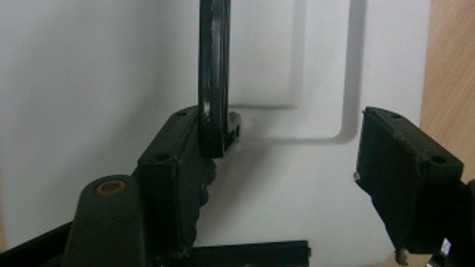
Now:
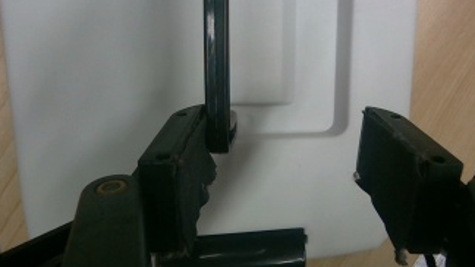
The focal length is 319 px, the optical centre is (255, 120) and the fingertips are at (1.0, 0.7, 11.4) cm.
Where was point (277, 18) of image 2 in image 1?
[287, 17]
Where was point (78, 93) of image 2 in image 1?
[67, 91]
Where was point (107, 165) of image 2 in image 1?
[98, 170]
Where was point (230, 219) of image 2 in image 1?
[233, 229]
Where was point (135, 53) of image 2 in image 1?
[129, 51]
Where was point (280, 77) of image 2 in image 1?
[288, 78]
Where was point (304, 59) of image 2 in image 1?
[313, 61]
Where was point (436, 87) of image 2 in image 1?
[443, 95]
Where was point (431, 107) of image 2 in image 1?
[438, 116]
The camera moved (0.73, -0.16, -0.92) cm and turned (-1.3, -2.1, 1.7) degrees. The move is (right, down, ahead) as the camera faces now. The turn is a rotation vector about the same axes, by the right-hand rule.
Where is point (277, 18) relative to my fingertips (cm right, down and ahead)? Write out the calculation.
Match in image 1: (287, 17)
Lens distortion: small
Corrected for the turn = (287, 17) rotated by (1.3, 2.1, -1.7) degrees = (296, 7)
Disparity in x = 296 - 277 = 19 px
Pixels from centre = 296 - 255 = 41 px
Depth = (focal length * move right - pixels from centre * move ahead) / disparity = (319 * 0.73 - 41 * (-0.92)) / 19 = (232.87 - (-37.72)) / 19 = 270.59 / 19 = 14.2 cm
Right of the camera = (x - centre x) * depth / focal length = (277 - 255) * 14.2 / 319 = 1.0 cm
Down from the camera = (y - centre y) * depth / focal length = (18 - 120) * 14.2 / 319 = -4.5 cm
Offset = (right, down, depth) - fingertips = (1.0, -4.5, 14.2) - (1.0, 0.7, 11.4) = (0.0, -5.2, 2.8) cm
Between the fingers? no
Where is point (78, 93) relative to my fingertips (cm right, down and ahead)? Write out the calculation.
Match in image 1: (67, 91)
Lens distortion: small
Corrected for the turn = (67, 91) rotated by (1.3, 2.1, -1.7) degrees = (81, 90)
Disparity in x = 81 - 78 = 3 px, too small to triangulate
Estimated depth ≈ 13.5 cm
Right of the camera = (x - centre x) * depth / focal length = (78 - 255) * 13.5 / 319 = -7.5 cm
Down from the camera = (y - centre y) * depth / focal length = (93 - 120) * 13.5 / 319 = -1.1 cm
Offset = (right, down, depth) - fingertips = (-7.5, -1.1, 13.5) - (1.0, 0.7, 11.4) = (-8.5, -1.8, 2.1) cm
Between the fingers? no
